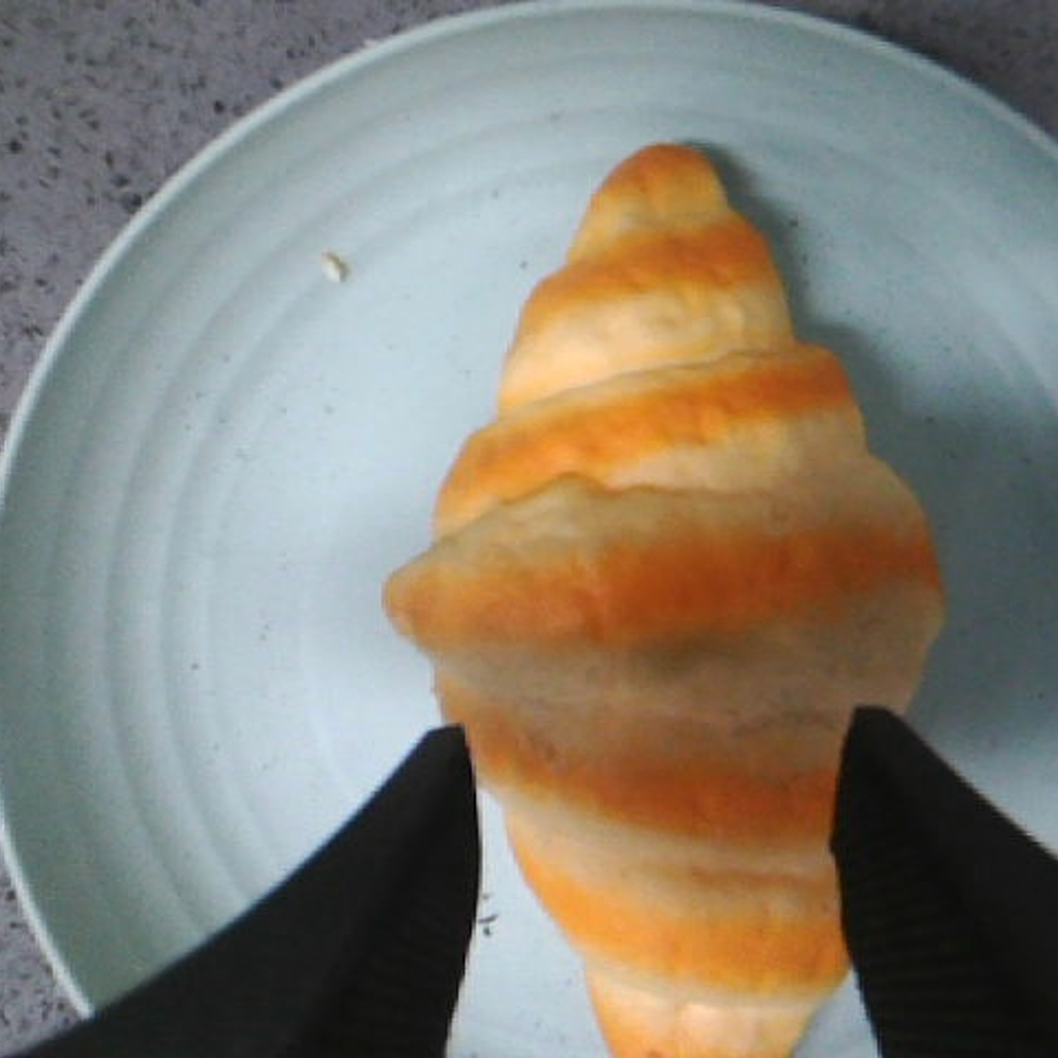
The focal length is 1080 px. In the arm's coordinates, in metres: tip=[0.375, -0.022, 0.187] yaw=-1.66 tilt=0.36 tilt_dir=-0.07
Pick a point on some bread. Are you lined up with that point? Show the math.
Bread: pixel (660, 596)
Going straight down, the gripper lands at: (671, 737)
Error right in the picture ≈ -0.001 m
Error up in the picture ≈ 0.020 m
Picture right, in the arm's axes = (cos(yaw), sin(yaw)) = (cos(-1.66), sin(-1.66)) = (-0.089, -0.996)
Picture up, in the arm's axes = (-sin(yaw), cos(yaw)) = (0.996, -0.089)
Move = error right * picture right + error up * picture up = -0.001 * (-0.089, -0.996) + 0.020 * (0.996, -0.089) = (0.020, -0.001) m
New position = tip + move = (0.375, -0.022) + (0.020, -0.001) = (0.395, -0.023) m
Length of the move = sqrt(0.020^2 + (-0.001)^2) = 0.02002 m
Lined up (within 0.02 m)? 0.02002 >= 0.02, so no
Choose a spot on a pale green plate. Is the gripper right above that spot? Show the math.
Pale green plate: pixel (239, 430)
Going straight down, the gripper lands at: (671, 737)
Error right in the picture ≈ -0.073 m
Error up in the picture ≈ 0.048 m
Picture right, in the arm's axes = (cos(yaw), sin(yaw)) = (cos(-1.66), sin(-1.66)) = (-0.089, -0.996)
Picture up, in the arm's axes = (-sin(yaw), cos(yaw)) = (0.996, -0.089)
Move = error right * picture right + error up * picture up = -0.073 * (-0.089, -0.996) + 0.048 * (0.996, -0.089) = (0.054, 0.068) m
New position = tip + move = (0.375, -0.022) + (0.054, 0.068) = (0.429, 0.046) m
Length of the move = sqrt(0.054^2 + 0.068^2) = 0.087 m
Lined up (within 0.02 m)? 0.087 >= 0.02, so no
